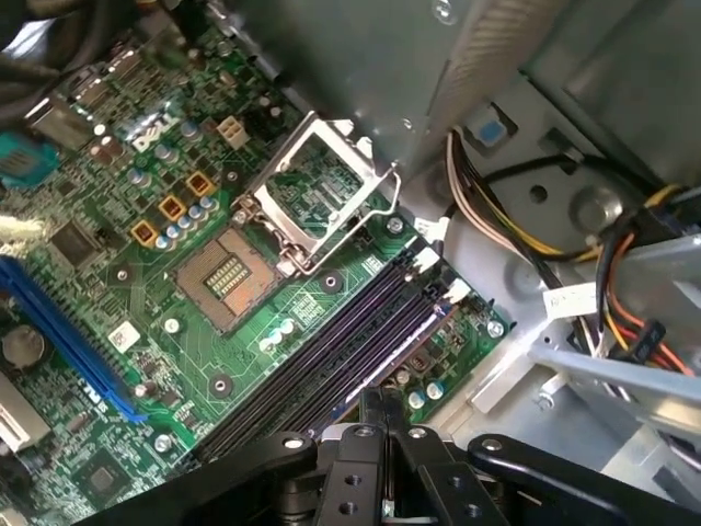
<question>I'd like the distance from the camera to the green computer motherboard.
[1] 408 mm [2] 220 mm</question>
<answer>2</answer>
